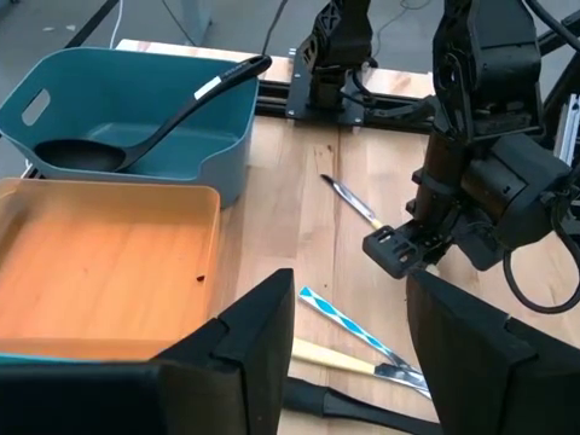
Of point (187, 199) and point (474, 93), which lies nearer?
point (474, 93)

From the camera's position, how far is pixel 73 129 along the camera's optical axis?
22.23 inches

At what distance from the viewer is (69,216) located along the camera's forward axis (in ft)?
1.637

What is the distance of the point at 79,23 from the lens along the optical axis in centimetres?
251.6

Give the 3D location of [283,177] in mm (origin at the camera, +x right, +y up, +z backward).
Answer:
(-9, 59, -573)

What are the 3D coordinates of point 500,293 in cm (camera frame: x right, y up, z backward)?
(26.3, -9.4, -46.8)

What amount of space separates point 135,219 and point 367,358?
32.4 centimetres

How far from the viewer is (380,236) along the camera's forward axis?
15.84 inches

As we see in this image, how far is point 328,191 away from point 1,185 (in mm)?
392

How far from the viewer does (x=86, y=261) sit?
1.540 ft

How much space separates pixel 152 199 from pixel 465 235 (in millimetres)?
353

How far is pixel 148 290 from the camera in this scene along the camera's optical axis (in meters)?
0.451

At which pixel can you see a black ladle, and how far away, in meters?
(86, 155), 0.529 meters

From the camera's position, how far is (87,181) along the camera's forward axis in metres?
0.464

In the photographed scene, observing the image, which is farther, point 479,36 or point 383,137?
point 383,137

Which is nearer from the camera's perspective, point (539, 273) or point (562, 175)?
point (562, 175)

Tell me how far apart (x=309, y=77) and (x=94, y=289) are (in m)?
0.475

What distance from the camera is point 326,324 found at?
17.09 inches
